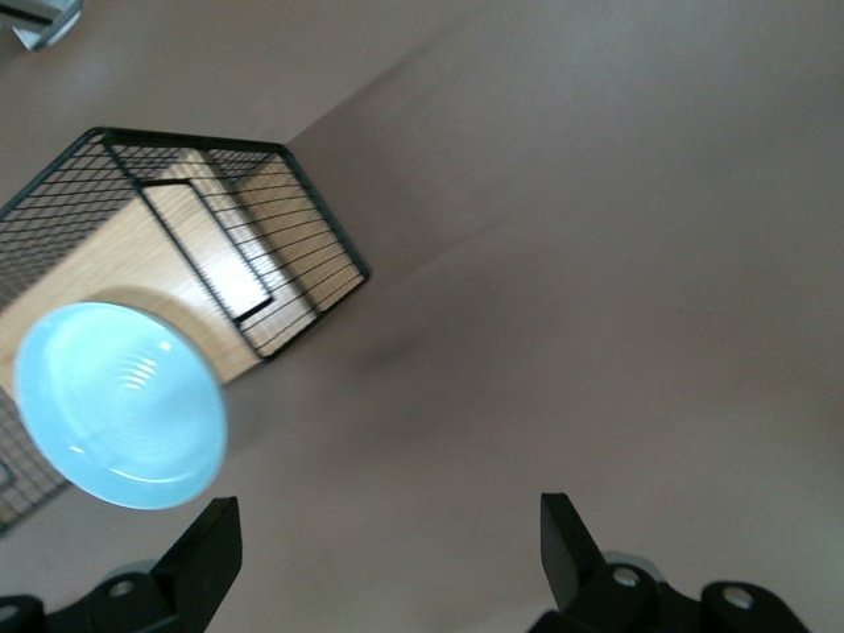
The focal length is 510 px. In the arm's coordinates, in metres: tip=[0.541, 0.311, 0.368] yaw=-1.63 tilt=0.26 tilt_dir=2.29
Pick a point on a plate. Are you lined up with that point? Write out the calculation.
Plate: at (119, 402)
Spot straight below the gripper: (479, 270)
Gap right in the image: about -0.282 m
Gap up in the image: about -0.085 m
Image right, in the arm's axes = (cos(yaw), sin(yaw)) = (cos(-1.63), sin(-1.63)) = (-0.059, -0.998)
Image up, in the arm's axes = (-sin(yaw), cos(yaw)) = (0.998, -0.059)
Move = gap right * image right + gap up * image up = -0.282 * (-0.059, -0.998) + (-0.085) * (0.998, -0.059) = (-0.068, 0.286) m
Target = tip + move = (0.541, 0.311) + (-0.068, 0.286) = (0.473, 0.597) m
Length of the move = sqrt((-0.068)^2 + 0.286^2) = 0.294 m
Lined up (within 0.02 m)? 0.294 >= 0.02, so no
